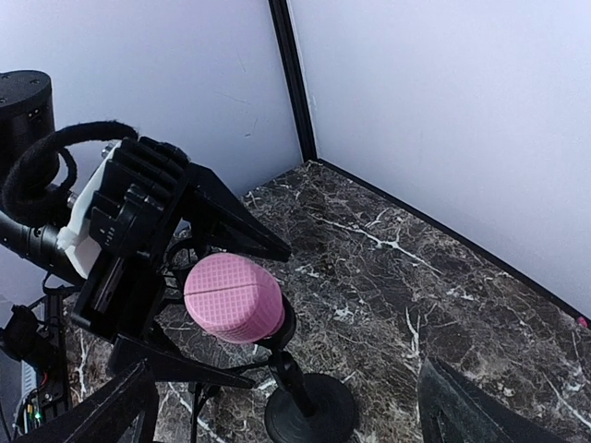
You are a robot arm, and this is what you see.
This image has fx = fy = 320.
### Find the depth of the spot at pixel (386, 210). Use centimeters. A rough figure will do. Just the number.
60

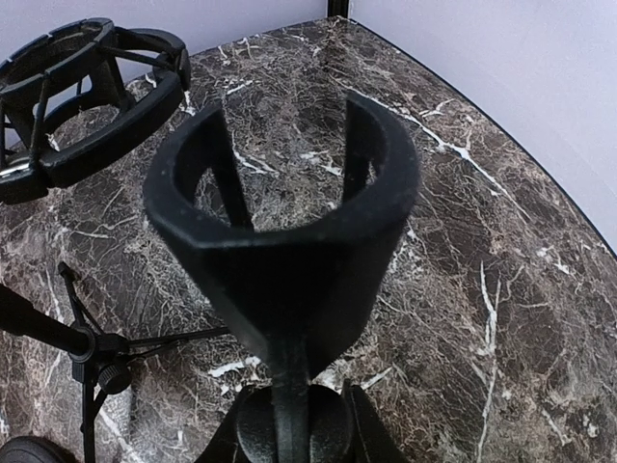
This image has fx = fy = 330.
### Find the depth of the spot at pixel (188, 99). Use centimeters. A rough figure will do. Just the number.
37

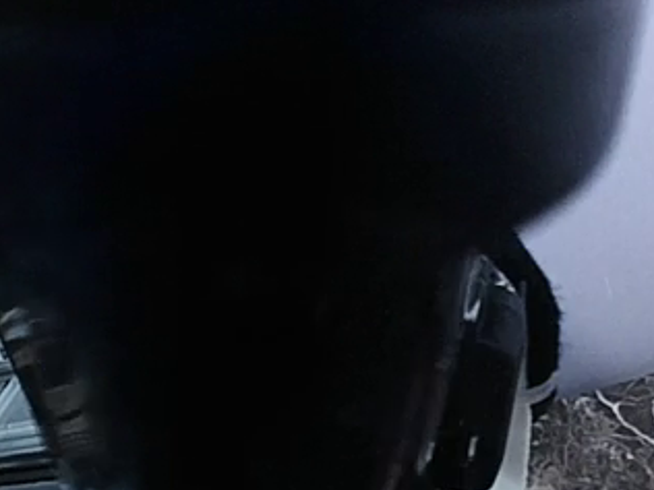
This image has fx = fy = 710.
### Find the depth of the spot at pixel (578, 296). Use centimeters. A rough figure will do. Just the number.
79

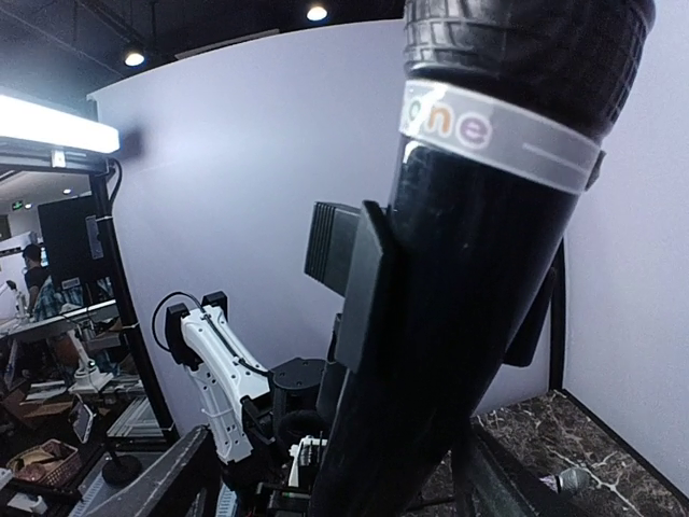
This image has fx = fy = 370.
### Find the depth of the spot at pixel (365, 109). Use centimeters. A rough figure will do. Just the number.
72

